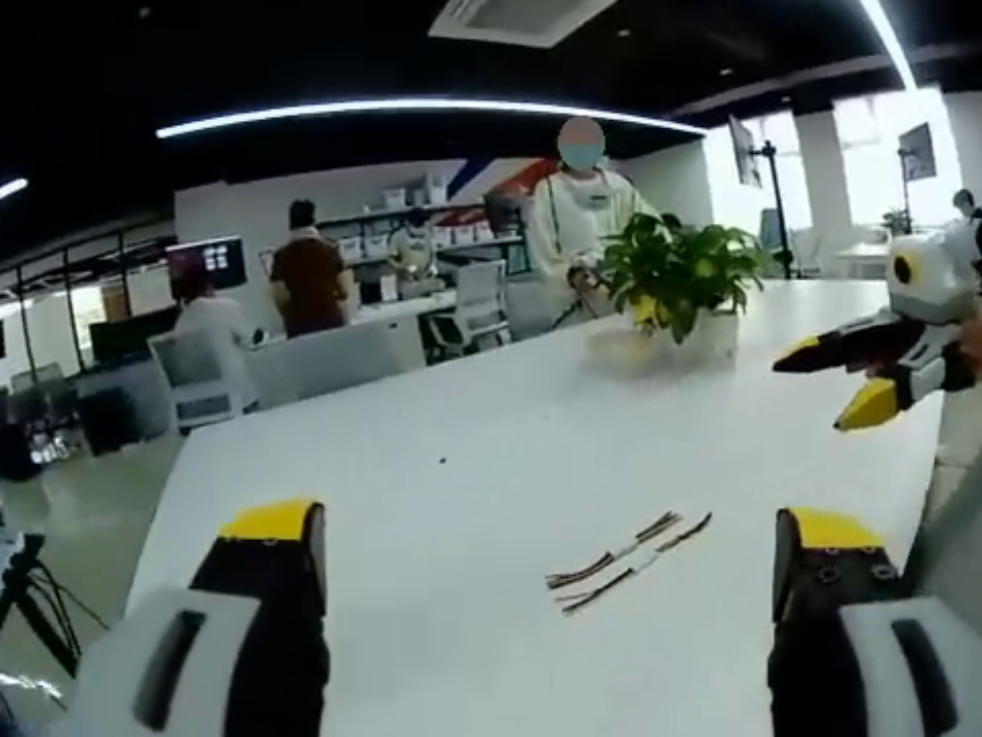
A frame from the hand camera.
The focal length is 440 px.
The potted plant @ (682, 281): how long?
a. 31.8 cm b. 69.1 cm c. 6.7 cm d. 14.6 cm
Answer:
a
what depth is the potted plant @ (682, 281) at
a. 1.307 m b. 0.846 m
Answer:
b
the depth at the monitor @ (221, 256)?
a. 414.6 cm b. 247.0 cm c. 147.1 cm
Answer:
b
